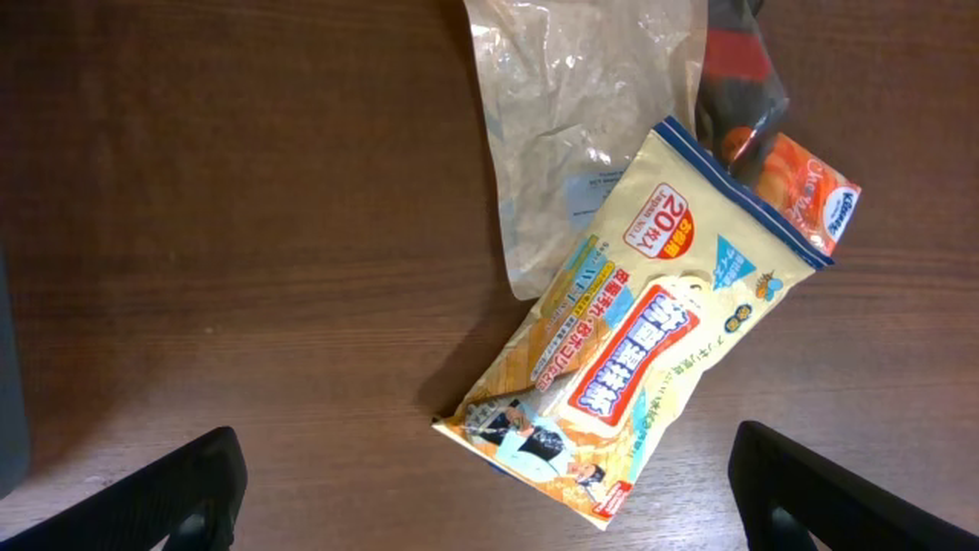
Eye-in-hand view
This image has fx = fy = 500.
The TCP, moving up or down in the tool frame to center on the pale pouch @ (586, 61), needs to go 0.058 m up.
The distance from the fingertips to the yellow snack bag @ (692, 257) is 0.216 m.
The lateral correction needed for the small orange packet @ (800, 185) is to the right.
Only counting the approach direction, the small orange packet @ (800, 185) is forward of the fingertip plane by 0.234 m.
The left-right offset of the pale pouch @ (586, 61) with respect to the end effector is 0.055 m right.
In the gripper's forward direction, the gap from the tips to the pale pouch @ (586, 61) measures 0.241 m.
